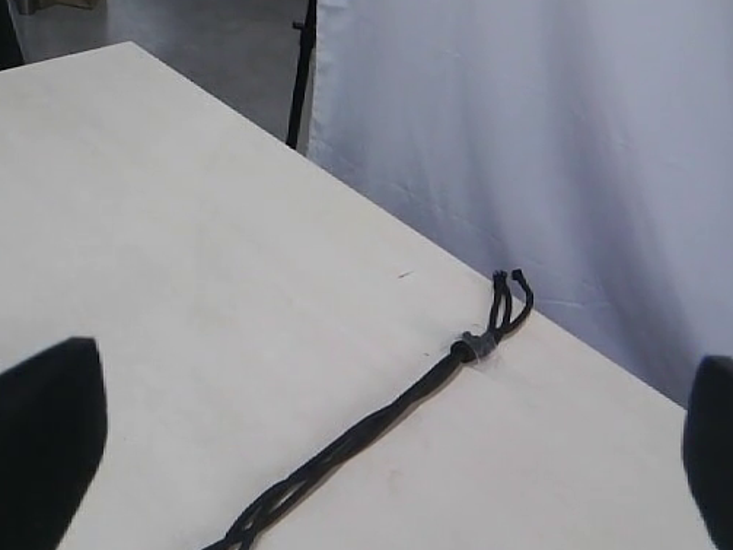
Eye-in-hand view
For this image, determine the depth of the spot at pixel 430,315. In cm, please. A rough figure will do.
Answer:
Around 75 centimeters.
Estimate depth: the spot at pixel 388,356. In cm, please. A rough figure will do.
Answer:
Around 70 centimeters.
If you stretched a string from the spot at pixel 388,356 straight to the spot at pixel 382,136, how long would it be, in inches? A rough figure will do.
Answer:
Around 27 inches.
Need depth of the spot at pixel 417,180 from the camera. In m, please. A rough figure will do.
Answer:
Around 1.27 meters.
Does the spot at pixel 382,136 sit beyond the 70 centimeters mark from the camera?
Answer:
Yes.
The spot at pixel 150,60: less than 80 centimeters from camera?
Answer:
No.
